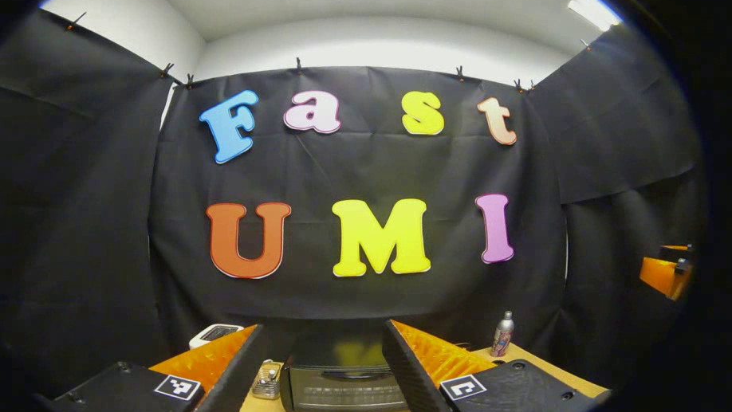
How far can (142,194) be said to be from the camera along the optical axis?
66.5cm

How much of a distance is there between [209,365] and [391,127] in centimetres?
99.8

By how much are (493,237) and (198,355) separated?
948 millimetres

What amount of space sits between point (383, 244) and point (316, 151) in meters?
0.44

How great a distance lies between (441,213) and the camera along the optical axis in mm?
880

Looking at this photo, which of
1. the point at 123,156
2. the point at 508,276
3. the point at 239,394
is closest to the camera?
the point at 239,394

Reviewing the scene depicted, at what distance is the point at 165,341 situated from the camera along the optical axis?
2.008ft

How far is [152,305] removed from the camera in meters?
0.61

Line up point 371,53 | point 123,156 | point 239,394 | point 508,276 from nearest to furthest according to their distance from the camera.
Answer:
point 239,394
point 123,156
point 508,276
point 371,53

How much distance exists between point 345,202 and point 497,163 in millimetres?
668

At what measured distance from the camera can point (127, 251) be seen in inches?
22.25

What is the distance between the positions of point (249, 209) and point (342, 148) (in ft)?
1.37

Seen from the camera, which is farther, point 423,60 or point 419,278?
point 423,60

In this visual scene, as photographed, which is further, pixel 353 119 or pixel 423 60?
pixel 423 60

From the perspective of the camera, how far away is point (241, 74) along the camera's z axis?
930mm

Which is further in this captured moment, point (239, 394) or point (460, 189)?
point (460, 189)

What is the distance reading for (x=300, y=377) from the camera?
1.179ft

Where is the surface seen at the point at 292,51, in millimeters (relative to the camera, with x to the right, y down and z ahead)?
(-351, -948, 1084)

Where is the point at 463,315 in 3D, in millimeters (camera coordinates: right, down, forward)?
(364, 431, 788)

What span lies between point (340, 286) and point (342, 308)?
0.266 feet

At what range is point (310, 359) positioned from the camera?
0.40 metres

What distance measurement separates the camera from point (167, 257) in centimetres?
70.7

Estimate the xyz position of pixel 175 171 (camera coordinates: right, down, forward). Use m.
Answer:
(-0.740, -0.165, 0.787)
